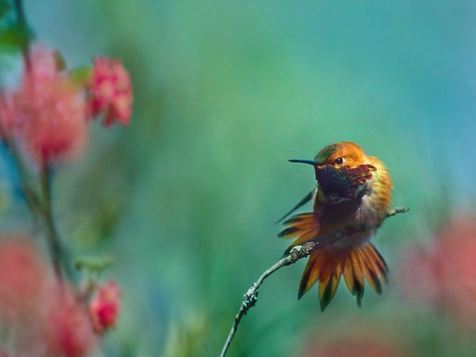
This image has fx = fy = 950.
Would you mind estimating how wide the hummingbird seen at (x=341, y=211) is, in mm? A rough figure will do. Number only. 38
